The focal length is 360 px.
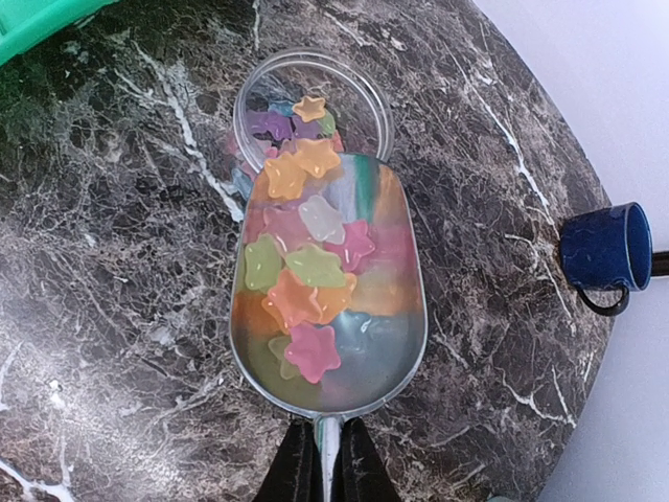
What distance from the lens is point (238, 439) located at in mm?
195

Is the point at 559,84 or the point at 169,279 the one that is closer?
the point at 169,279

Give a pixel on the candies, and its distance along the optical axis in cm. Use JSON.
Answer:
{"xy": [303, 282], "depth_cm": 10.9}

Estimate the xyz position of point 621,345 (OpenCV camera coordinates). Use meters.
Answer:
(0.429, 0.136, 0.382)

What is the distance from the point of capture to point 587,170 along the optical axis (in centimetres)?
37.7

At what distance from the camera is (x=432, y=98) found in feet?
0.910

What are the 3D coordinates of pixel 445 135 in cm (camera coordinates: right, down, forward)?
(10.1, -9.7, 27.8)

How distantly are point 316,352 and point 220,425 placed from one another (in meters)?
0.134

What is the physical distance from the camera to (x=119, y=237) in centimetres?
18.2

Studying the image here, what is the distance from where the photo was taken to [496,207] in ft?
0.959

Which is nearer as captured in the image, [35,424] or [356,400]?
[356,400]

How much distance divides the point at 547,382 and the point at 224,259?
33.3 cm

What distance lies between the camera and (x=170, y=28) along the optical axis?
20.1 cm

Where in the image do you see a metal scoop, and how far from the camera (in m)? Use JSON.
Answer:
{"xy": [388, 335], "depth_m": 0.104}

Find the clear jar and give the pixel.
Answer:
[360,95]

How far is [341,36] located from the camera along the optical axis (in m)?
0.250

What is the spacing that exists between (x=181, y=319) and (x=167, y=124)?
0.118 metres

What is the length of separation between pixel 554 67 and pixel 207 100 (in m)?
0.413

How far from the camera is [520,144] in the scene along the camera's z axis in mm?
318
